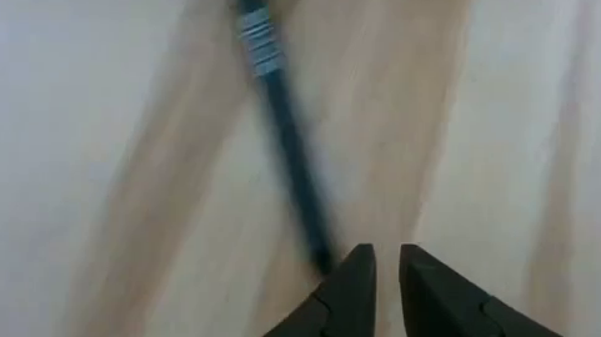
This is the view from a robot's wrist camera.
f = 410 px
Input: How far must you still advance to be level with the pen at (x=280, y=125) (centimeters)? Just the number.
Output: 2.4
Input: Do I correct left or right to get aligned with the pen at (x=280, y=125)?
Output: left
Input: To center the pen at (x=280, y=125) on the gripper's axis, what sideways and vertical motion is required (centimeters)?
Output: left by 3.2, then up by 3.3
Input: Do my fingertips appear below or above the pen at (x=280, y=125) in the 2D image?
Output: below
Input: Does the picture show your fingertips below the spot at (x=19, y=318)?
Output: no
